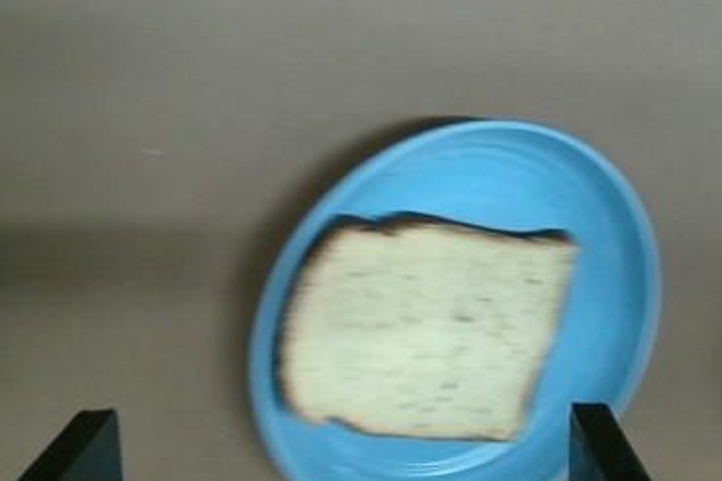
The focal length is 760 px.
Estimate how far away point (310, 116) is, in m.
0.318
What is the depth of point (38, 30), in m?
0.273
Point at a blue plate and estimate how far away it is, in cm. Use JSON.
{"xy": [505, 176], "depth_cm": 35.1}
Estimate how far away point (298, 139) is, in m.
0.318
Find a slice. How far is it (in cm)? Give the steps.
Position in the image: (419, 319)
Opposite edges: (411, 436), (436, 218)
Span in the image = sqrt((436 - 411)**2 + (436 - 218)**2) = 219 px
Physical span ~ 10.3 cm
Depth = focal length * physical span / span in the image = 760 * 10.3 / 219 = 35.7 cm
